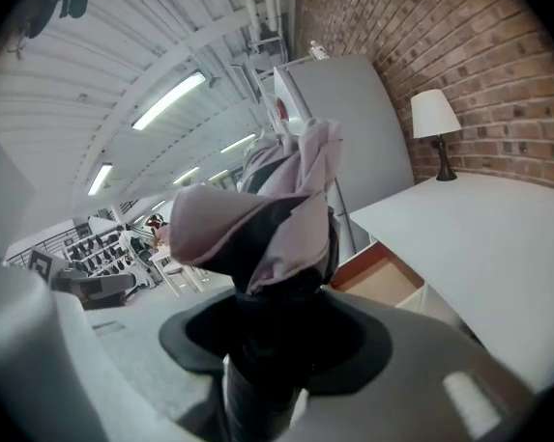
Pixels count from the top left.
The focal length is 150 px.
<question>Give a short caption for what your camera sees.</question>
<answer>Gripper holding pink and black cloth</answer>
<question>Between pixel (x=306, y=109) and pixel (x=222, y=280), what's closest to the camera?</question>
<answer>Pixel (x=306, y=109)</answer>
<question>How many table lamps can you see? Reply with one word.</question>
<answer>One</answer>
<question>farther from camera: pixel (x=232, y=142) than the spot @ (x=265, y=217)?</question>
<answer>Yes</answer>
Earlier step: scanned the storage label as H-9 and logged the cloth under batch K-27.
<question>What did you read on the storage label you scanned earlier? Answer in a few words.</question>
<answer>It read H-9</answer>
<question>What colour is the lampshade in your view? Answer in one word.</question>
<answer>White</answer>
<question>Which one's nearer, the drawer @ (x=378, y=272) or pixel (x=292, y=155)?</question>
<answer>Pixel (x=292, y=155)</answer>
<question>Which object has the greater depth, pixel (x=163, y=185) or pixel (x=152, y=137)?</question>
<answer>Pixel (x=163, y=185)</answer>
